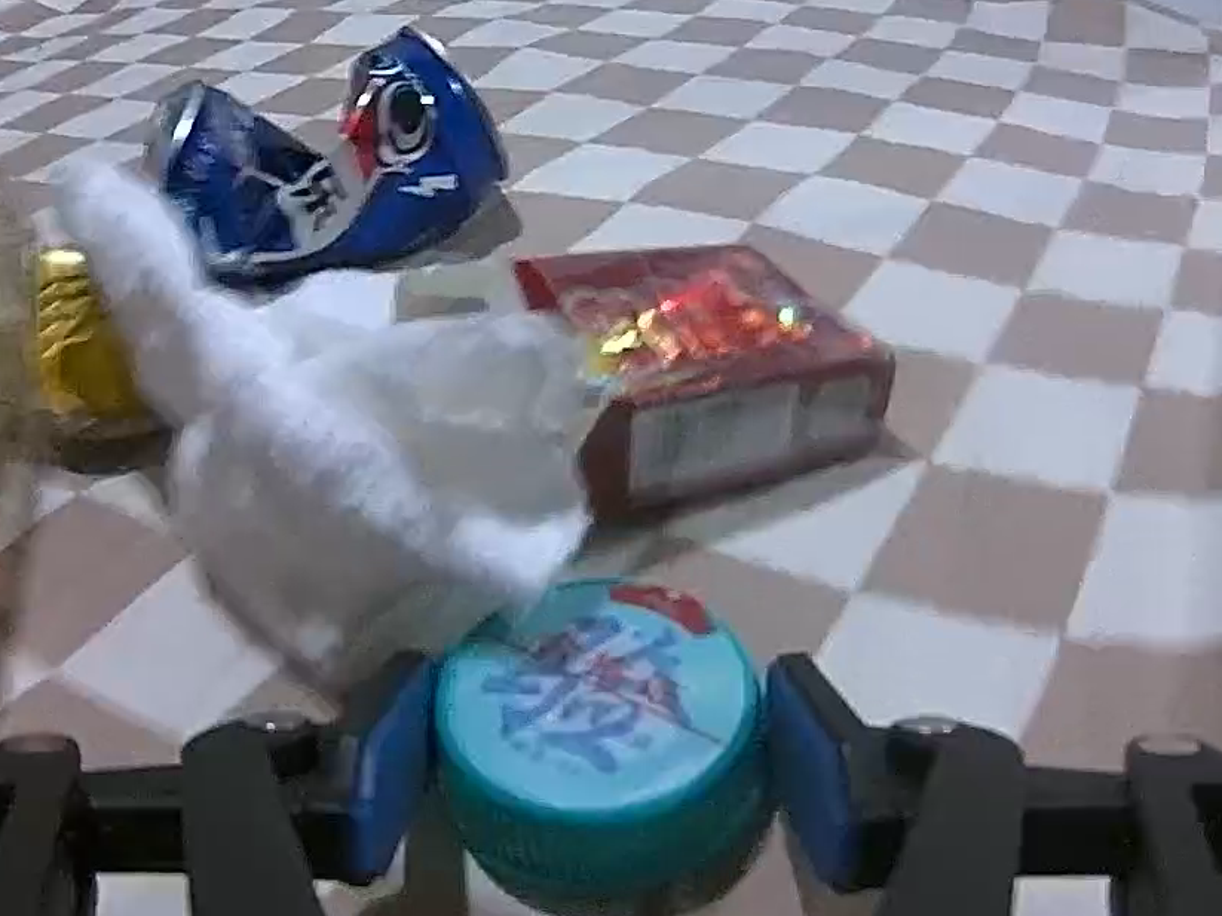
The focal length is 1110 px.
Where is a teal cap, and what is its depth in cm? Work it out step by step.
Position in the image: (599, 738)
Edges: (437, 771), (763, 735)
Apparent size = √((763 − 437)² + (771 − 735)²) = 328 px
True size ≈ 3.8 cm
Depth = focal length × true size ÷ apparent size = 1110 × 3.8 ÷ 328 = 12.9 cm
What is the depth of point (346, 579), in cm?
16.4
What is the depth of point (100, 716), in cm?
17.2
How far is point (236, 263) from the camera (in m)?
0.26
